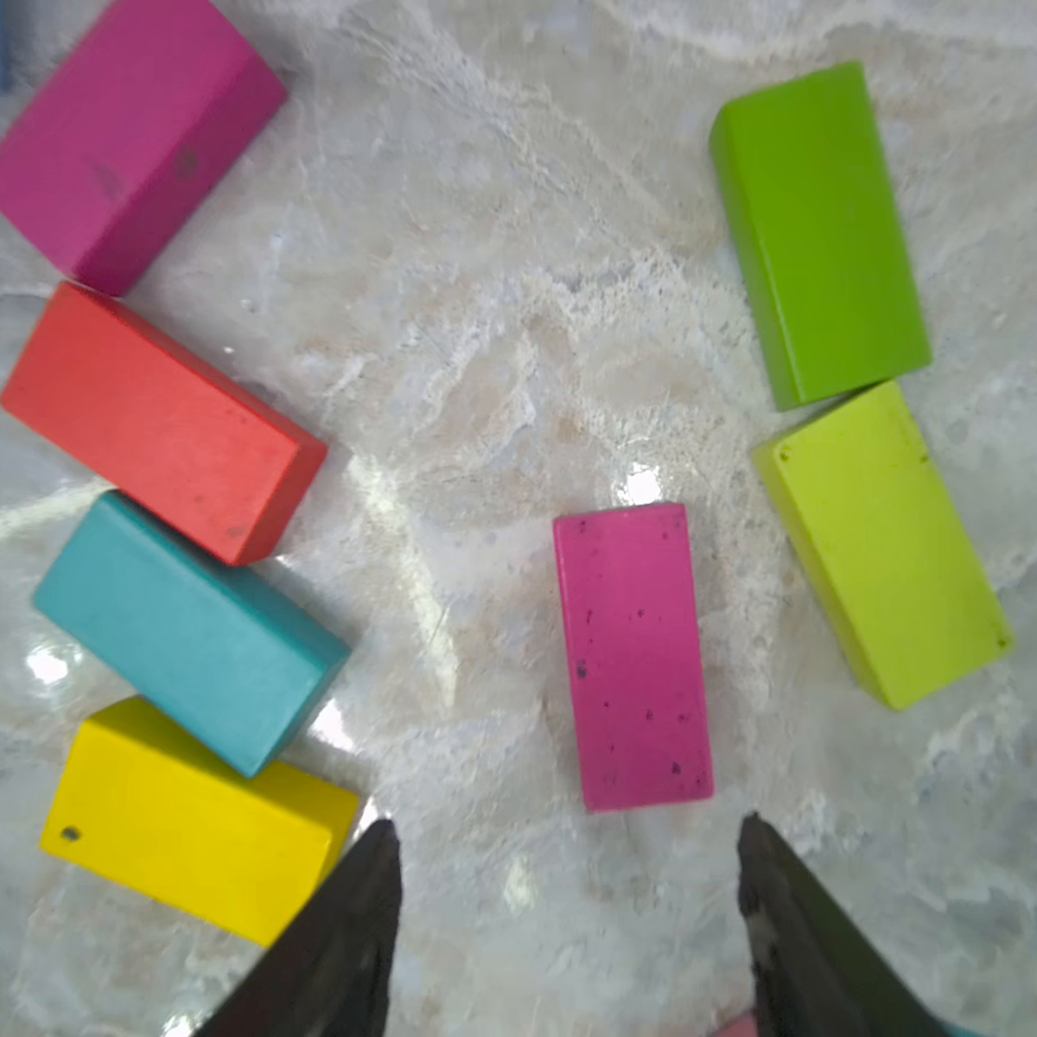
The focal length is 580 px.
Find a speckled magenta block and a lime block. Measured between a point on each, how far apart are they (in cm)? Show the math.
Speckled magenta block: at (633, 654), depth: about 12.3 cm
Lime block: at (879, 546), depth: about 12.1 cm
Difference in the image plane: about 5.5 cm
Depth difference = 12.3 - 12.1 = 0.2 cm
Total distance = sqrt(difference in the image plane^2 + depth difference^2) = sqrt(5.5^2 + 0.2^2) = 5.5 cm
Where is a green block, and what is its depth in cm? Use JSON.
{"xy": [816, 235], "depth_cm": 11.7}
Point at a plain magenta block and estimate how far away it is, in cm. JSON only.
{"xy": [127, 136], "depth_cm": 11.9}
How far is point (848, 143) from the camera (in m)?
0.116
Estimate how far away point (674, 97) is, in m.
0.130
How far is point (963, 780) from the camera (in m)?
0.140
